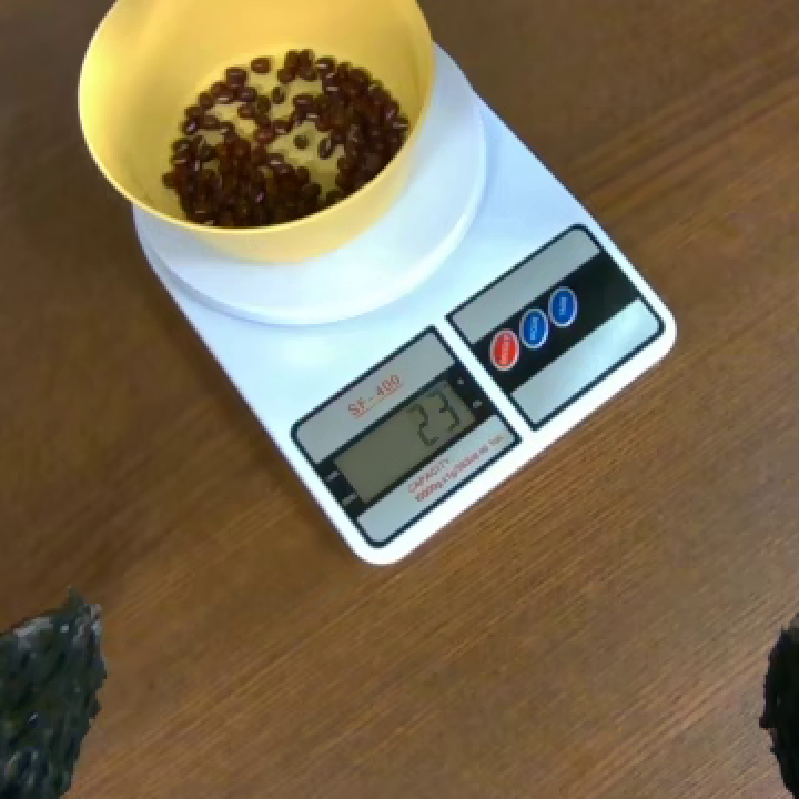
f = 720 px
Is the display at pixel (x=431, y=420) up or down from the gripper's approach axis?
In the end effector's frame, the vertical direction toward the display at pixel (x=431, y=420) is down.
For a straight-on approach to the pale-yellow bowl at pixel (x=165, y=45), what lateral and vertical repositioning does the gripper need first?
Getting the TCP in line with the pale-yellow bowl takes 10.4 centimeters to the left and 7.4 centimeters up.
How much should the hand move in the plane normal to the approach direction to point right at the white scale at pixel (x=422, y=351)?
The in-plane displacement from the gripper axis to the white scale at pixel (x=422, y=351) amounts to 0.8 centimeters to the left and 3.2 centimeters down.
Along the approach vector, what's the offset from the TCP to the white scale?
Measured along the approach axis, the fingertips are short of the white scale by 18.5 centimeters.
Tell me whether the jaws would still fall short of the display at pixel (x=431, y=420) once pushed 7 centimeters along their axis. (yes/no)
Yes.
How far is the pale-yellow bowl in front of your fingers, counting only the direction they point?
The forward offset of the pale-yellow bowl from the gripper's fingertips along the approach axis is 22.5 centimeters.
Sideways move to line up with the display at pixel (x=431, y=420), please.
Laterally, the display at pixel (x=431, y=420) lies away from the gripper tips by 0.5 centimeters to the left.
